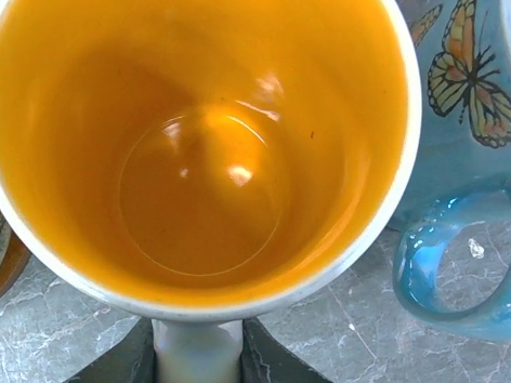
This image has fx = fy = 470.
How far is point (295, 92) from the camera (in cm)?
13.0
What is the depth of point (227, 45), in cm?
12.7
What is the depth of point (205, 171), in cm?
15.5
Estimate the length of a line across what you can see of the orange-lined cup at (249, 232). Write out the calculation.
Physical size: about 6.8 cm
Opposite edges: (17, 232), (378, 232)
Size in pixels = 378 - 17 = 361 px
